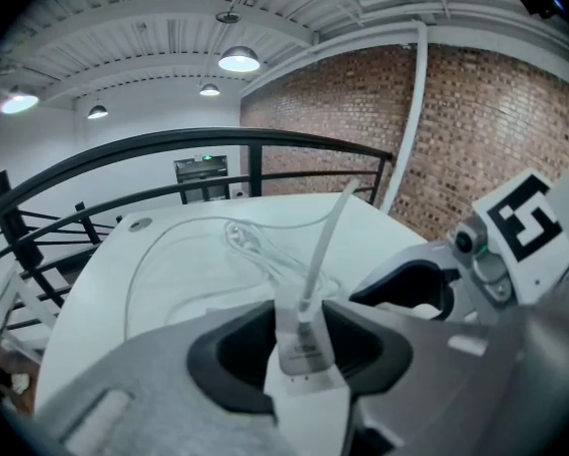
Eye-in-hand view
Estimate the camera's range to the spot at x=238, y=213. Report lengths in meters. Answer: It's 0.383 meters away.
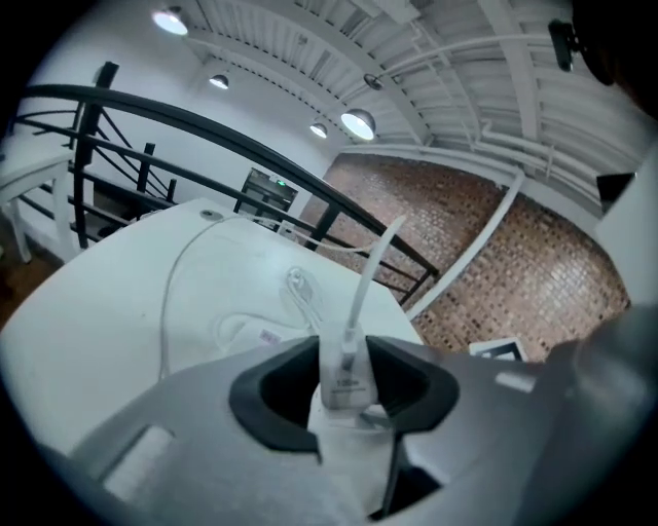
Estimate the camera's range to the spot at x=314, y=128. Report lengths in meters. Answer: It's 3.241 meters away.
